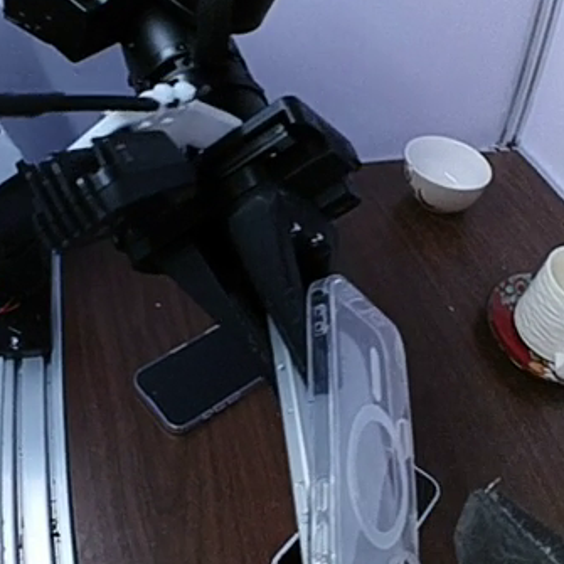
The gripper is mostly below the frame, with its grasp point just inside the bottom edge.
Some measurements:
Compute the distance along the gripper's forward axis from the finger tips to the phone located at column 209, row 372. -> Around 36.0cm
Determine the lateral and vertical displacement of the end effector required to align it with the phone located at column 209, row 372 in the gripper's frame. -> 0.8cm left / 23.8cm down
